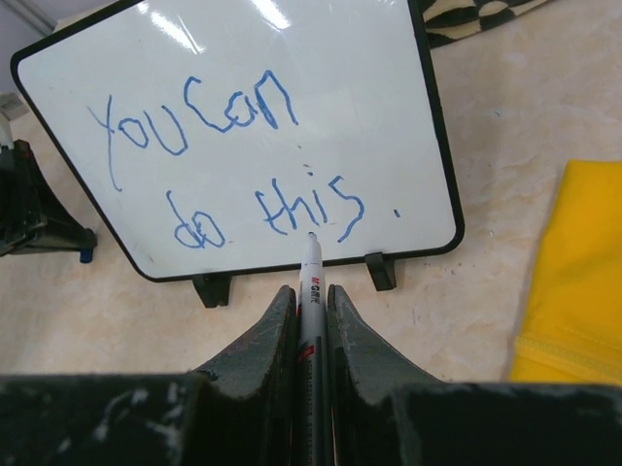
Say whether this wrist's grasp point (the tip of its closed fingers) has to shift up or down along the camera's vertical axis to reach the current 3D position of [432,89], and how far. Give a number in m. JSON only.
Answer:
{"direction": "up", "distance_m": 0.100}

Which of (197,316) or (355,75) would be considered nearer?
(355,75)

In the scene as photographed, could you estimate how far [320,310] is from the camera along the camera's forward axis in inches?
4.71

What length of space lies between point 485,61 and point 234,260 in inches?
11.00

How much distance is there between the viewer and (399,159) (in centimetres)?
25.6

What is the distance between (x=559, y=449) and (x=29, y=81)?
0.39 m

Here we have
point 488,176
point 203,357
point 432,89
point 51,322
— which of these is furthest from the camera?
point 51,322

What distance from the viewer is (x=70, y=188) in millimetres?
566

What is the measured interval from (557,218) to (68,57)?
1.142 feet

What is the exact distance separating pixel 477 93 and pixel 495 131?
4.4cm

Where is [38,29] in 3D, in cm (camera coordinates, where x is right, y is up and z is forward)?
(-52.9, 39.5, 82.9)

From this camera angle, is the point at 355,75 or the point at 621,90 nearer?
the point at 355,75

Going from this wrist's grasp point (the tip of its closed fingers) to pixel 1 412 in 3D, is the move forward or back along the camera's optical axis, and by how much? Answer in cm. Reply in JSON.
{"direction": "back", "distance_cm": 11.6}

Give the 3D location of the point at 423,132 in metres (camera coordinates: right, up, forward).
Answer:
(0.065, 0.059, 0.242)

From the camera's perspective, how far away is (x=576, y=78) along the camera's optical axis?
322 millimetres

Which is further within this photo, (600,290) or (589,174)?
(589,174)

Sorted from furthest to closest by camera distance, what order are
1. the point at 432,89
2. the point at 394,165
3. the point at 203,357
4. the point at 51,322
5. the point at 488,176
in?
the point at 51,322
the point at 203,357
the point at 488,176
the point at 394,165
the point at 432,89

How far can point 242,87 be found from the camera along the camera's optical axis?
10.42 inches

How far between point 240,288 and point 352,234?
134 millimetres

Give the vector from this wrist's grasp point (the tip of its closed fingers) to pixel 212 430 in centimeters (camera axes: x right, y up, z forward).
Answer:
(-0.9, 0.6, -11.7)

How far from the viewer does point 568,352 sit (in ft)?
0.74

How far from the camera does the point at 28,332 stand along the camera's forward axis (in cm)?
48.4

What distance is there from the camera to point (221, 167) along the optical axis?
0.30 metres

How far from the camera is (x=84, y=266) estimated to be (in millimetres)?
489

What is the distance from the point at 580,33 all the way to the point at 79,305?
55.1 cm

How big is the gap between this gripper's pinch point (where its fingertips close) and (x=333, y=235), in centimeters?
15.6

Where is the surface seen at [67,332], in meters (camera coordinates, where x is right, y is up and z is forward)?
(-0.261, -0.107, 0.456)
